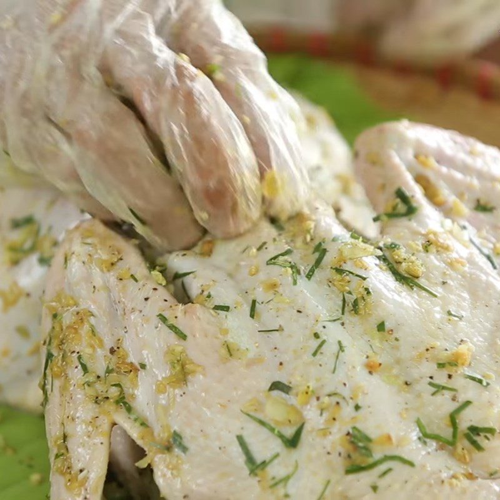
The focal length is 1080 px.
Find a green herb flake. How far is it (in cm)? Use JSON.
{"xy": [377, 463], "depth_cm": 33.2}
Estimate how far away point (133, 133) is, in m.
0.370
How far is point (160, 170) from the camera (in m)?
0.375
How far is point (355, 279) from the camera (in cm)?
36.5
